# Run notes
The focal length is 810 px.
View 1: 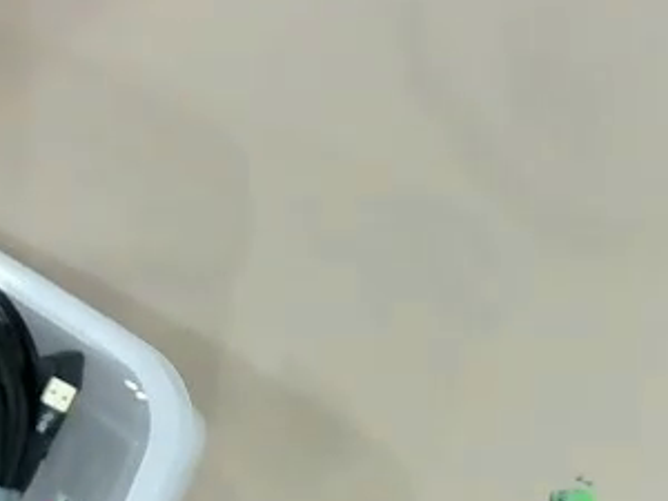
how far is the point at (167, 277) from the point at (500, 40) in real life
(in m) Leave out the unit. 0.226
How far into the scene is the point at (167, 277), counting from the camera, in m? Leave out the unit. 0.431
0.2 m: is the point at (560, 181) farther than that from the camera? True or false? True.
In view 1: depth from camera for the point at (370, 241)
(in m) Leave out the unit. 0.421
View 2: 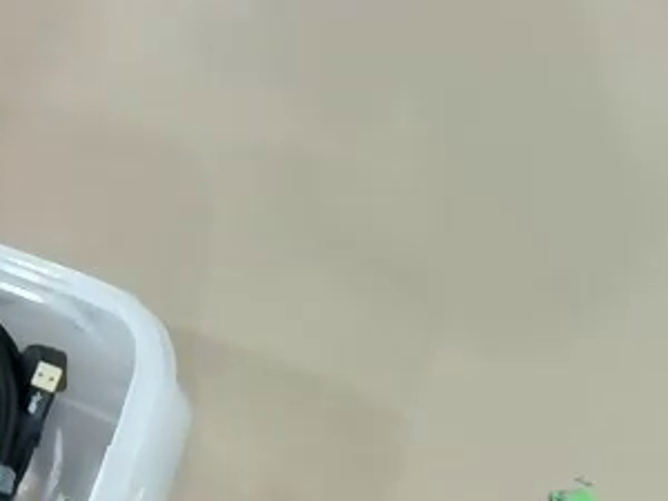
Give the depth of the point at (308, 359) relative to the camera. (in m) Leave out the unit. 0.426
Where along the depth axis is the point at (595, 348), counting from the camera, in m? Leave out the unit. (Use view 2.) 0.407
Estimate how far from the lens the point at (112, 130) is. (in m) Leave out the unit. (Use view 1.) 0.459
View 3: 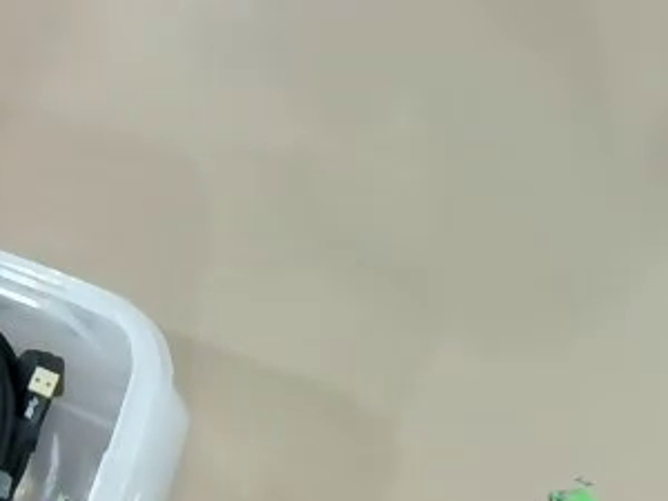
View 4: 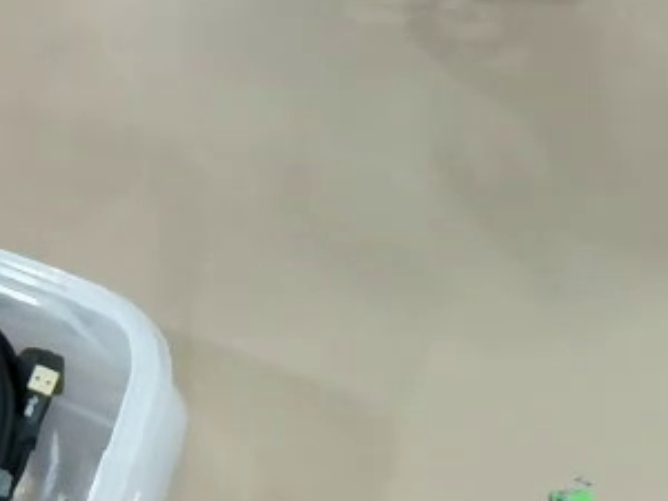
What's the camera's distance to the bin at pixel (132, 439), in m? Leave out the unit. 0.308
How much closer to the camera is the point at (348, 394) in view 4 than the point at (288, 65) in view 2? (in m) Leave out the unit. 0.085
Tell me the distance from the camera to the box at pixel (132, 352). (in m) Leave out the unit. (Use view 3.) 0.319
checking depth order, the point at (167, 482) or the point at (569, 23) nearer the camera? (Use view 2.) point at (167, 482)
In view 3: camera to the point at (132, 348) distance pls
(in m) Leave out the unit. 0.320
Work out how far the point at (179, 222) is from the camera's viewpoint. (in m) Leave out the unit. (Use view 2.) 0.467
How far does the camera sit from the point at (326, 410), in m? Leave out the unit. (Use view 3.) 0.414
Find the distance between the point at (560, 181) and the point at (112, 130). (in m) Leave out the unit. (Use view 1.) 0.255
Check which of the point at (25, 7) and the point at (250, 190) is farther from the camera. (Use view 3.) point at (25, 7)
